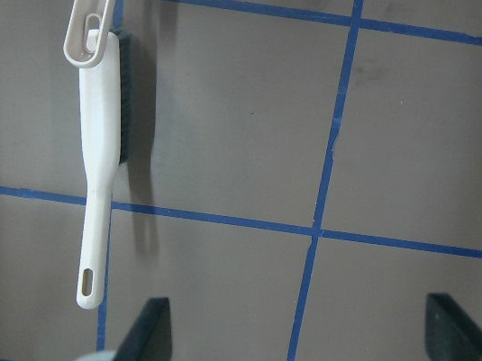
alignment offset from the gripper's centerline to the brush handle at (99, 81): 17 cm left, 10 cm up
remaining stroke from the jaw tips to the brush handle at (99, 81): 25 cm
